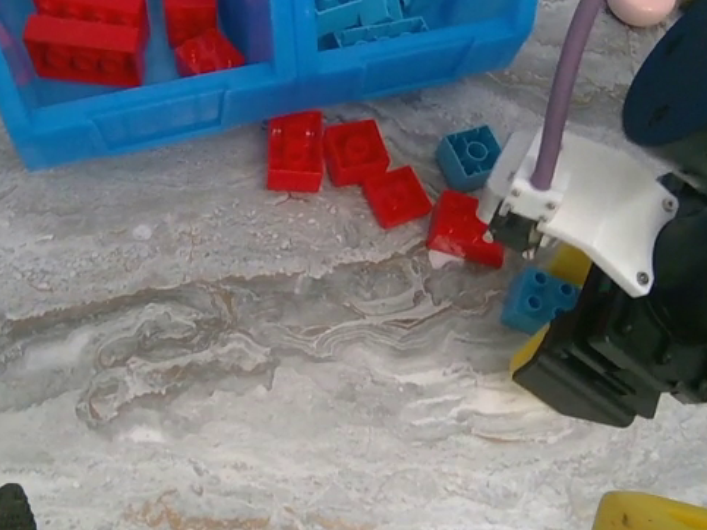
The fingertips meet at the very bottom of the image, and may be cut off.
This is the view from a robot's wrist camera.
The gripper's remaining advance to be level with the red lego located at (296, 150) is 0.275 meters.
The gripper's remaining advance to be level with the blue brick located at (536, 299) is 0.227 meters.
The gripper's remaining advance to be level with the blue bin located at (59, 123) is 0.229 meters.
Seen from the wrist camera, the red lego located at (296, 150) sits off the gripper axis vertically, at 0.010 meters up.
The left-right offset of the blue brick located at (536, 299) with respect to the end effector is 0.131 meters to the right.
To point right at the blue bin located at (59, 123), the image-frame shift for the gripper is up.
